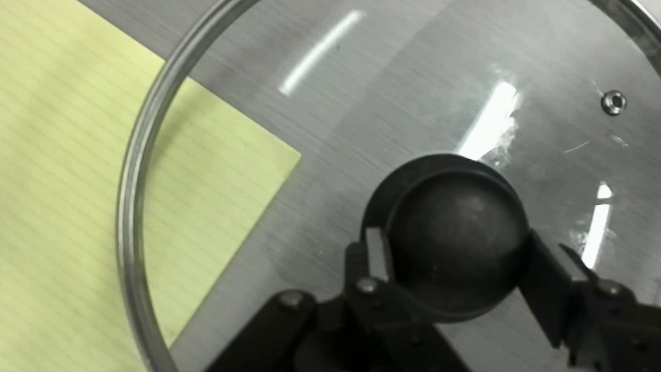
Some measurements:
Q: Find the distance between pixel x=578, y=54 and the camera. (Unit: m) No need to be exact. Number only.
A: 0.27
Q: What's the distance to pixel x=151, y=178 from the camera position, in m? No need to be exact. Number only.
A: 0.30
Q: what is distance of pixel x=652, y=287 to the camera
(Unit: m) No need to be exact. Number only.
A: 0.26
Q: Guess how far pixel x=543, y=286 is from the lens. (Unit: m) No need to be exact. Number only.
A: 0.14
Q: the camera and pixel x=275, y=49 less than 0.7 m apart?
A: Yes.
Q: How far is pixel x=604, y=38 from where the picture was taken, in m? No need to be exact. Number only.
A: 0.27
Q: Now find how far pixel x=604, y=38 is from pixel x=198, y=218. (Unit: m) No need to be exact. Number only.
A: 0.25
